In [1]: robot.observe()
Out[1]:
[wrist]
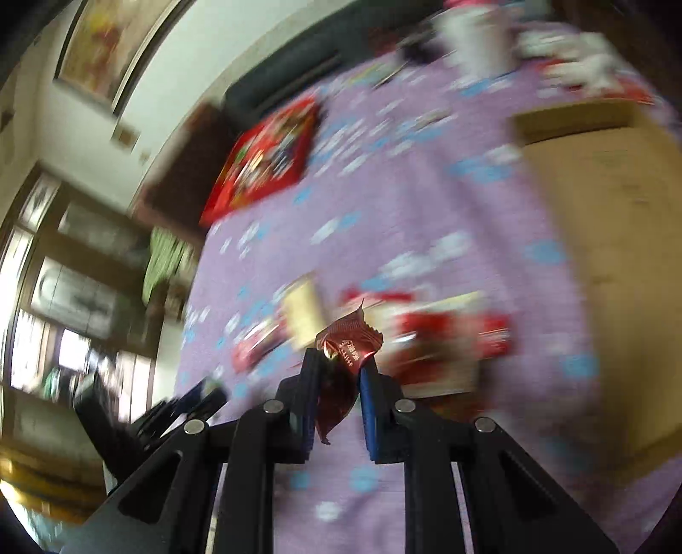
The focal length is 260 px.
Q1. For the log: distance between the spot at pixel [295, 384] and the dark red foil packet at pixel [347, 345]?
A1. 32 millimeters

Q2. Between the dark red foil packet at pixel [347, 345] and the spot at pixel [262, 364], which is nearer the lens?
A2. the dark red foil packet at pixel [347, 345]

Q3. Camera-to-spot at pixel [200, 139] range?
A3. 1255 millimeters

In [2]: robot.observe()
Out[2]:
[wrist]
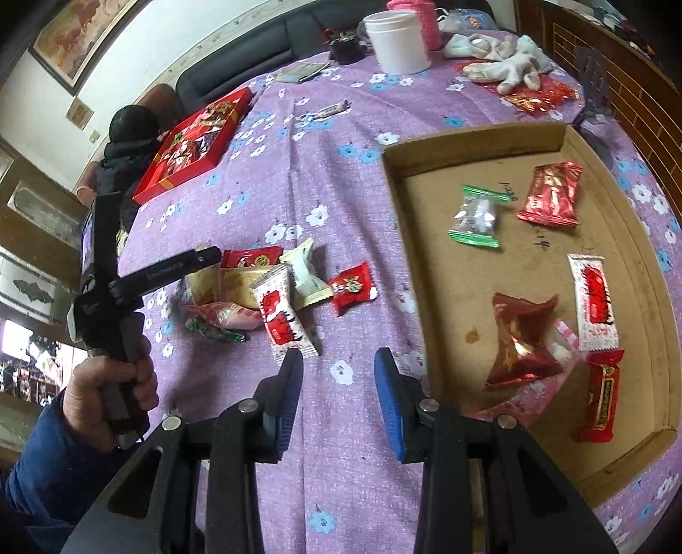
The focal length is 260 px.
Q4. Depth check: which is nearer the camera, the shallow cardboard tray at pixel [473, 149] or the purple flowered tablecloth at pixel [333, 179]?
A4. the shallow cardboard tray

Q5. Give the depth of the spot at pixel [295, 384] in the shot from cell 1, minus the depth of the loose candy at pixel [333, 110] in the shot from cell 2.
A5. -214 millimeters

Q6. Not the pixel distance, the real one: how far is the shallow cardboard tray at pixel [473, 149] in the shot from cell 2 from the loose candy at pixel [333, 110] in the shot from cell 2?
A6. 211 millimeters

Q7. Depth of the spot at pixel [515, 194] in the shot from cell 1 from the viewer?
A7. 180 millimeters

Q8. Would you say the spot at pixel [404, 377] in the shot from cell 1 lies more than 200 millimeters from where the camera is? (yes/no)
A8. no

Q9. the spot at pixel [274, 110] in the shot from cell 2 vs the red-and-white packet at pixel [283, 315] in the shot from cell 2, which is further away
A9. the spot at pixel [274, 110] in the shot from cell 2

